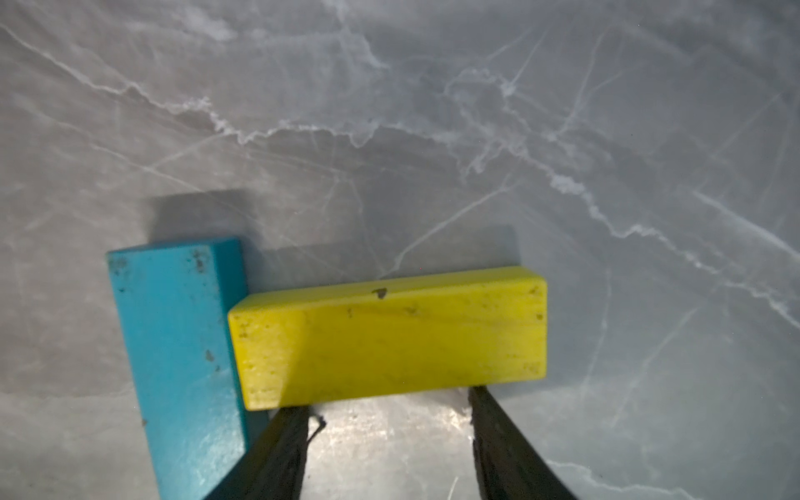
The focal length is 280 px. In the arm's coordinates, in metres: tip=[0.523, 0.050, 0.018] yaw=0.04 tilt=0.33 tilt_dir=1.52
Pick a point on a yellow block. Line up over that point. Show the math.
Yellow block: at (390, 338)
Going straight down, the gripper lands at: (392, 395)
Gap right in the image ~ -0.002 m
Gap up in the image ~ 0.027 m
Image right, in the arm's axes = (cos(yaw), sin(yaw)) = (cos(0.04), sin(0.04)) = (0.999, 0.040)
Image up, in the arm's axes = (-sin(yaw), cos(yaw)) = (-0.040, 0.999)
Move = gap right * image right + gap up * image up = -0.002 * (0.999, 0.040) + 0.027 * (-0.040, 0.999) = (-0.003, 0.027) m
New position = tip + move = (0.523, 0.050) + (-0.003, 0.027) = (0.520, 0.077) m
Distance to move = sqrt((-0.003)**2 + 0.027**2) = 0.027 m
Lined up to begin with (within 0.02 m)? 0.027 >= 0.02, so no
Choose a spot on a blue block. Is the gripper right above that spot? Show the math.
Blue block: at (173, 338)
Going straight down, the gripper lands at: (392, 395)
Gap right in the image ~ -0.063 m
Gap up in the image ~ 0.028 m
Image right, in the arm's axes = (cos(yaw), sin(yaw)) = (cos(0.04), sin(0.04)) = (0.999, 0.040)
Image up, in the arm's axes = (-sin(yaw), cos(yaw)) = (-0.040, 0.999)
Move = gap right * image right + gap up * image up = -0.063 * (0.999, 0.040) + 0.028 * (-0.040, 0.999) = (-0.064, 0.025) m
New position = tip + move = (0.523, 0.050) + (-0.064, 0.025) = (0.459, 0.075) m
Distance to move = sqrt((-0.064)**2 + 0.025**2) = 0.069 m
Lined up (within 0.02 m)? 0.069 >= 0.02, so no
